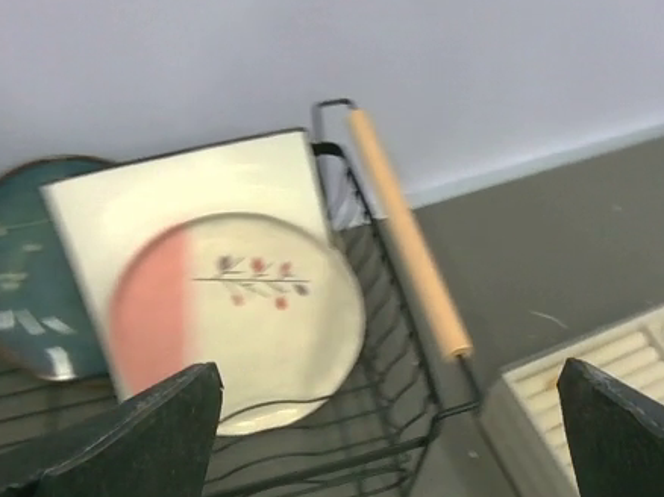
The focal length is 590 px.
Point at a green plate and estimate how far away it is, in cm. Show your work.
Position in the image: (14, 270)
Edge pixels: (27, 371), (36, 160)
Size in the image = √((36 − 27)² + (371 − 160)²) = 211 px
True size ≈ 18.5 cm
Depth = focal length × true size / size in the image = 590 × 18.5 / 211 = 51.7 cm
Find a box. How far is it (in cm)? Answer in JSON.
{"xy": [558, 465], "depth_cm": 43.9}
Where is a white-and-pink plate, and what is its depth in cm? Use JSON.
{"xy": [241, 315], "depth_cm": 50.6}
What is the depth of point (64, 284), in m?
0.500
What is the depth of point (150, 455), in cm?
10.8
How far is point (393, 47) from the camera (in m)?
0.575
